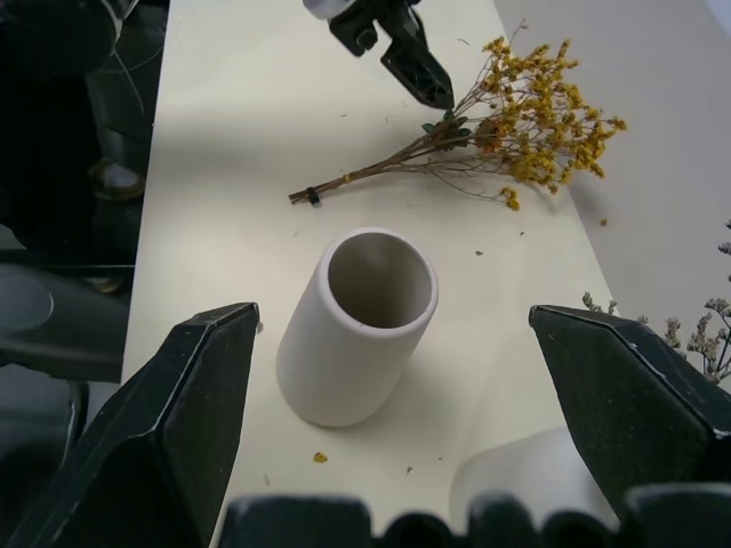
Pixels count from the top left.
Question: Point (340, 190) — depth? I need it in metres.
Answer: 0.407 metres

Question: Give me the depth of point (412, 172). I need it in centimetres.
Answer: 43.5 centimetres

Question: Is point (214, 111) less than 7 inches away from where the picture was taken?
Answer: No

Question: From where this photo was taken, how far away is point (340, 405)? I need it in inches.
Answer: 10.5 inches

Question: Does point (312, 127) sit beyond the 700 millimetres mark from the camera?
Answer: No

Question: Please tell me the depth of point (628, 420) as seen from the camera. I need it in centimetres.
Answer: 7.2 centimetres

